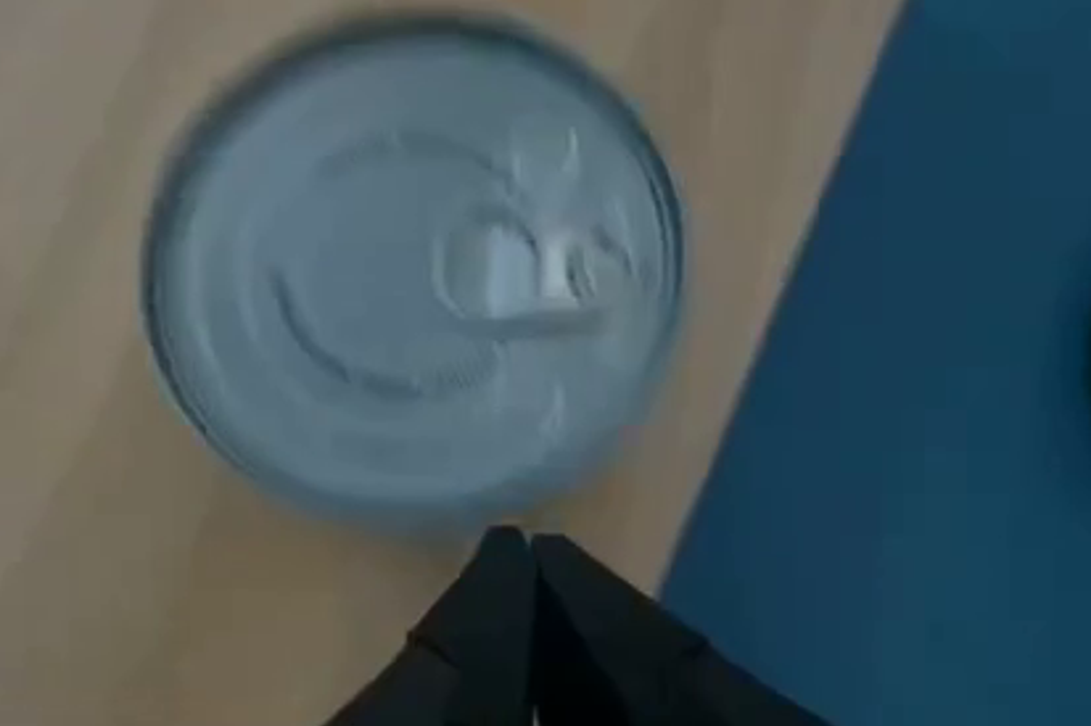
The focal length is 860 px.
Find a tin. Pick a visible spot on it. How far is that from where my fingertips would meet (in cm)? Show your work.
Where the fingertips would meet: at (544, 577), depth: about 11.0 cm
Tin: at (413, 262), depth: about 13.4 cm
Forward = object depth - fingertip depth = 13.4 - 11.0 = 2.4 cm
Right of the fingertips: about -1.8 cm
Down from the fingertips: about -4.5 cm
Straight-line distance = sqrt(forward^2 + right^2 + down^2) = sqrt(2.4^2 + (-1.8)^2 + (-4.5)^2) = 5.4 cm
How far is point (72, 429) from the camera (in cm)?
16.2
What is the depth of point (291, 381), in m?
0.132
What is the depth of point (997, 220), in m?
0.204
